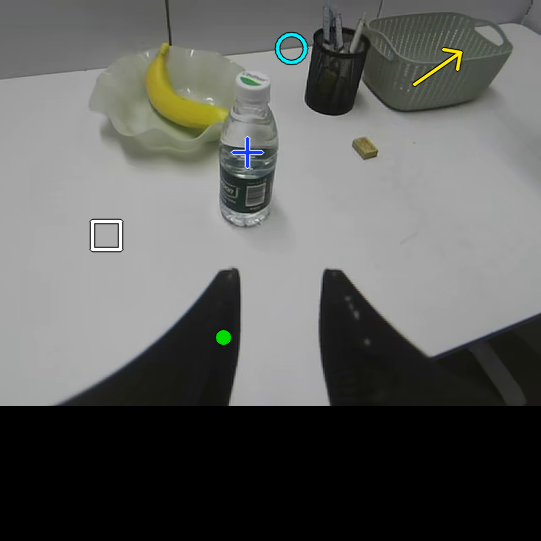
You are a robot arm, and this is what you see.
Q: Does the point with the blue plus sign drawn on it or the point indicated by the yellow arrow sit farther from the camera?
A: the point indicated by the yellow arrow
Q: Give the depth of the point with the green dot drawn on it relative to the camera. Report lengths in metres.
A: around 0.090 meters
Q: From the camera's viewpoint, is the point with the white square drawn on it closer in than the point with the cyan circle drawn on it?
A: yes
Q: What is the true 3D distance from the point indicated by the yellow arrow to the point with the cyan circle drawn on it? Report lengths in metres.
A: around 0.295 meters
